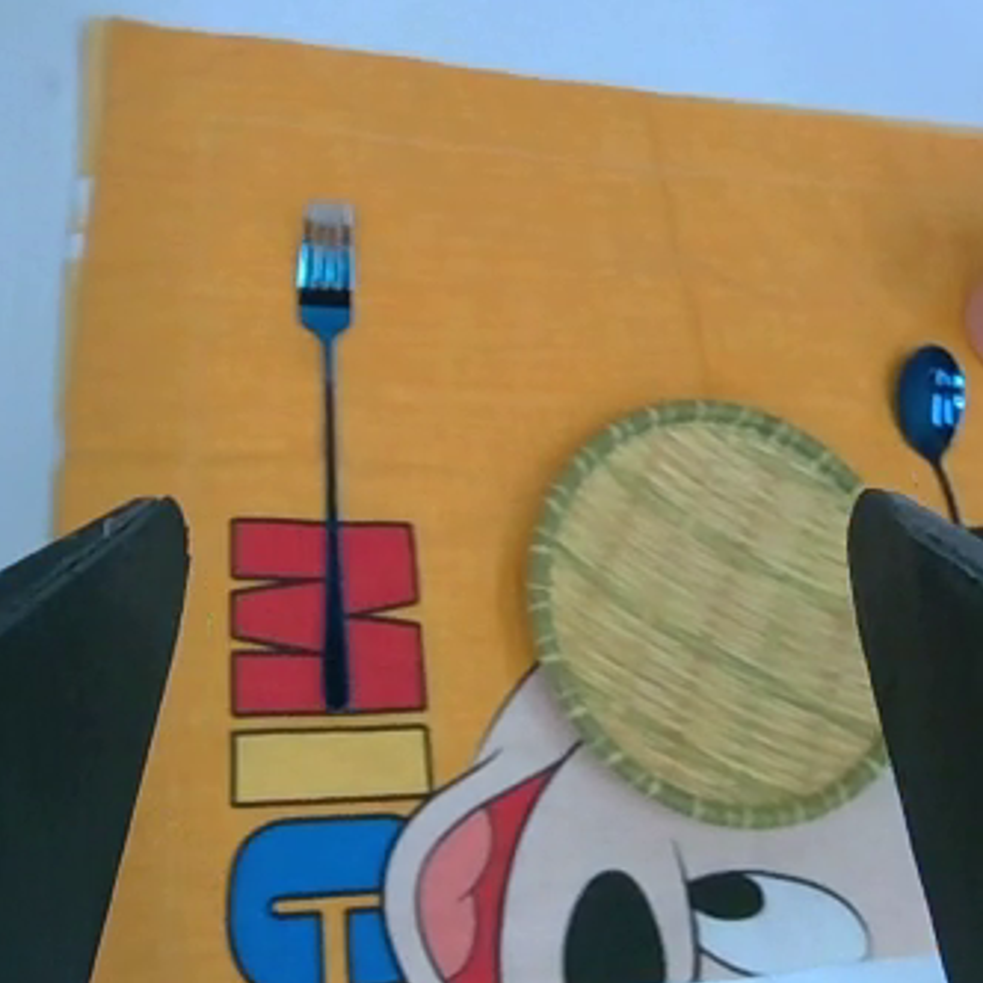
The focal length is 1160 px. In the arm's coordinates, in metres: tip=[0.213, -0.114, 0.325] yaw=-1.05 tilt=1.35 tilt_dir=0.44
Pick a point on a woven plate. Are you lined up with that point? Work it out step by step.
Woven plate: at (691, 605)
Where the gripper would land if lowered vertically: (265, 801)
Error right in the image: about 0.170 m
Error up in the image: about 0.083 m
Image right, in the arm's axes = (cos(yaw), sin(yaw)) = (cos(-1.05), sin(-1.05)) = (0.498, -0.867)
Image up, in the arm's axes = (-sin(yaw), cos(yaw)) = (0.867, 0.498)
Move = error right * image right + error up * image up = 0.170 * (0.498, -0.867) + 0.083 * (0.867, 0.498) = (0.157, -0.106) m
Goal = tip + move = (0.213, -0.114) + (0.157, -0.106) = (0.370, -0.220) m
Distance to move = sqrt(0.157^2 + (-0.106)^2) = 0.189 m
Lined up (within 0.02 m)? 0.189 >= 0.02, so no
